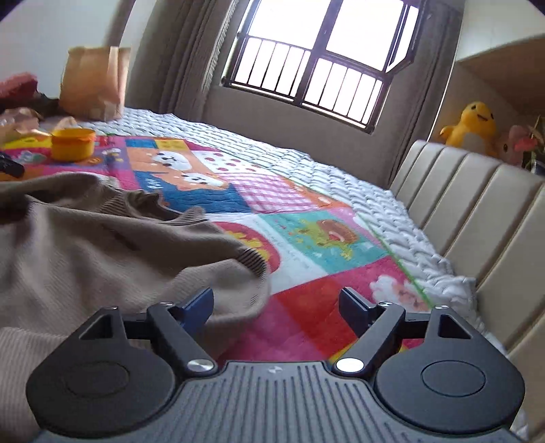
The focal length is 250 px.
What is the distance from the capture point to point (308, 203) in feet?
1.928

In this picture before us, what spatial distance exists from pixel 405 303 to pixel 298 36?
2.265 m

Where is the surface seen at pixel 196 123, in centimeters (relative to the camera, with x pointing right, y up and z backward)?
(-40.1, 55.2, -116.9)

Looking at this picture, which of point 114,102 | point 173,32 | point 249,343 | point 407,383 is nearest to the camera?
point 407,383

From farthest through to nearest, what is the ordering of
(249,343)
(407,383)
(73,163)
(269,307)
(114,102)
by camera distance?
(114,102), (73,163), (269,307), (249,343), (407,383)

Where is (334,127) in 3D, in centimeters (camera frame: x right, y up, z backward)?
(48.0, 84.0, -189.9)

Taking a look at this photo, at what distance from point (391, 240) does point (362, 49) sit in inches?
77.43

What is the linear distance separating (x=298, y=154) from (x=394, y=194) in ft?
1.638

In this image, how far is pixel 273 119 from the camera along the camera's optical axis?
6.427 feet

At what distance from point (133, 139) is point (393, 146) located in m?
1.868

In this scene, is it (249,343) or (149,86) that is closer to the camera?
(249,343)

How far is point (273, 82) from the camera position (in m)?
1.915

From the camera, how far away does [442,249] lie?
1.965 feet

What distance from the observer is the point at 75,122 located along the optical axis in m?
0.678

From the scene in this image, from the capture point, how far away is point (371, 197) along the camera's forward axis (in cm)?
88.8

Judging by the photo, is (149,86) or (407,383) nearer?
(407,383)

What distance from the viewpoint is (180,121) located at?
3.701 feet

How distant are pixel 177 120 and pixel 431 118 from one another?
1791 millimetres

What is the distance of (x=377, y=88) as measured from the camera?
5.787 feet

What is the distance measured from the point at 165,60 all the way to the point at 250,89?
2.816 feet

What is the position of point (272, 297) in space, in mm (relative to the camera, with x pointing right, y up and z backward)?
(-3, -71, -270)

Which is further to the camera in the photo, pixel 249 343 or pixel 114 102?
pixel 114 102

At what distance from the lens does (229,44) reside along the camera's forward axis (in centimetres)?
173.0
